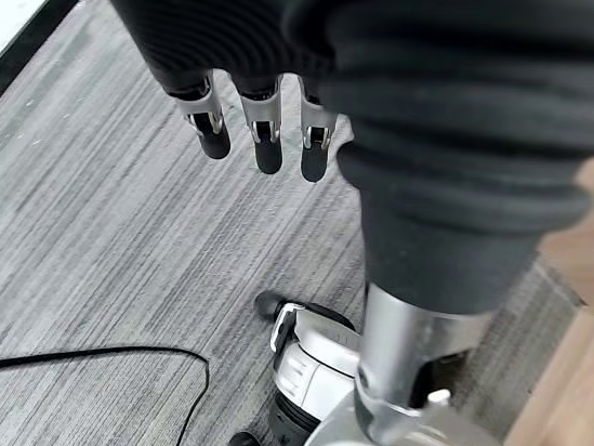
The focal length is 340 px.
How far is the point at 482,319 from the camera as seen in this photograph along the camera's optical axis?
8.2 cm

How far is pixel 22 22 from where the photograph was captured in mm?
682

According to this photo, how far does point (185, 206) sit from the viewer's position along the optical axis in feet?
2.125

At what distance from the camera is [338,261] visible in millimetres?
609

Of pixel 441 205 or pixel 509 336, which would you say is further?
pixel 509 336

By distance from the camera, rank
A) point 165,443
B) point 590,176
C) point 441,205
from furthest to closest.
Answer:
1. point 165,443
2. point 590,176
3. point 441,205

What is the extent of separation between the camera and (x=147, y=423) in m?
0.551

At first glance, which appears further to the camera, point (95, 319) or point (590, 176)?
point (95, 319)

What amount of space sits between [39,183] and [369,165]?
798 mm

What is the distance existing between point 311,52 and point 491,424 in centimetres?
67.0

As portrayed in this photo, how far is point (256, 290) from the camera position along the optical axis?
601 mm

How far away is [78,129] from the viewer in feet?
2.287

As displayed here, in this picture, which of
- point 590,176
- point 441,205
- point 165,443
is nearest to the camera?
point 441,205

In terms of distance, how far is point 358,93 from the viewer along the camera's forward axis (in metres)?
0.064

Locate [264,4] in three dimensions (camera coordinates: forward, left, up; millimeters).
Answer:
(68, 6, 41)

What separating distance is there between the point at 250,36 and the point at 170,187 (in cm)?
62.8

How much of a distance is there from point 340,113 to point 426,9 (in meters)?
0.026

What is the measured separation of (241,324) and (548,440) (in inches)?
19.65

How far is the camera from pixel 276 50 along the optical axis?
3.12 inches

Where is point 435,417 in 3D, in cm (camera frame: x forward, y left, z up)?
(18.4, -7.8, -10.9)

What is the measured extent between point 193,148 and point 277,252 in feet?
0.877

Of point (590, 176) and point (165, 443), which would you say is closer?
point (590, 176)

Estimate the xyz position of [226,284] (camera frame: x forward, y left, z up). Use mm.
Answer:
(606, 129, -111)
